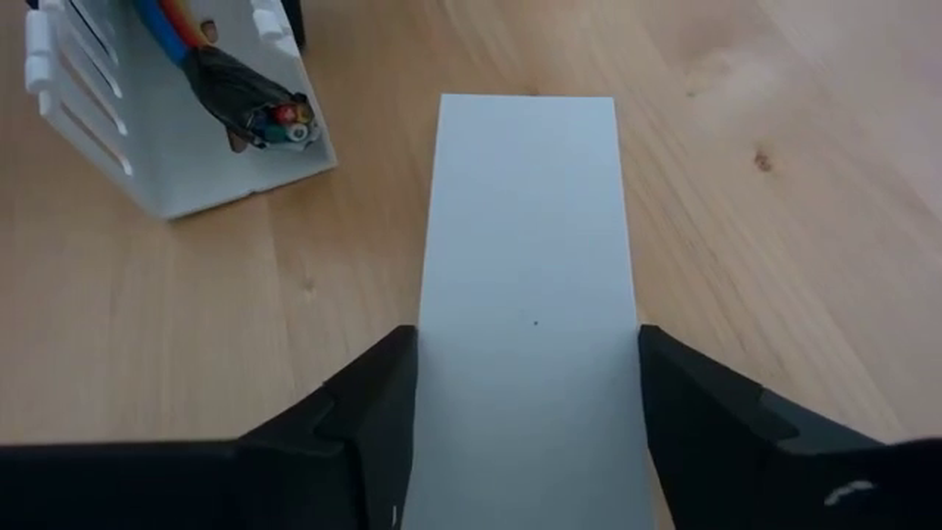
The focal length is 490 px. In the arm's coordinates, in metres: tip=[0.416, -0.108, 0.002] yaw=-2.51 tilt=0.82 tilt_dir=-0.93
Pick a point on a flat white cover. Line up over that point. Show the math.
Flat white cover: at (530, 267)
Spot straight below the gripper: (524, 353)
Offset right in the picture ≈ 0.002 m
Offset up in the picture ≈ 0.022 m
Picture right, in the arm's axes = (cos(yaw), sin(yaw)) = (cos(-2.51), sin(-2.51)) = (-0.807, -0.590)
Picture up, in the arm's axes = (-sin(yaw), cos(yaw)) = (0.590, -0.807)
Move = offset right * picture right + offset up * picture up = 0.002 * (-0.807, -0.590) + 0.022 * (0.590, -0.807) = (0.011, -0.019) m
Goal = tip + move = (0.416, -0.108) + (0.011, -0.019) = (0.427, -0.127) m
Distance to move = sqrt(0.011^2 + (-0.019)^2) = 0.022 m
Lined up before the move (within 0.02 m)? 0.022 >= 0.02, so no
